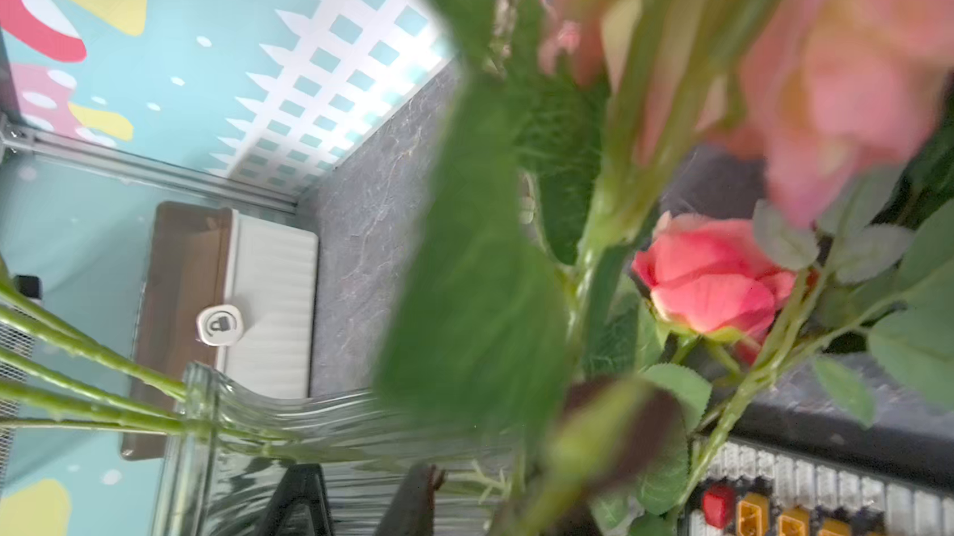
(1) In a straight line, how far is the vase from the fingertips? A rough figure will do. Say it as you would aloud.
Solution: Thirteen centimetres
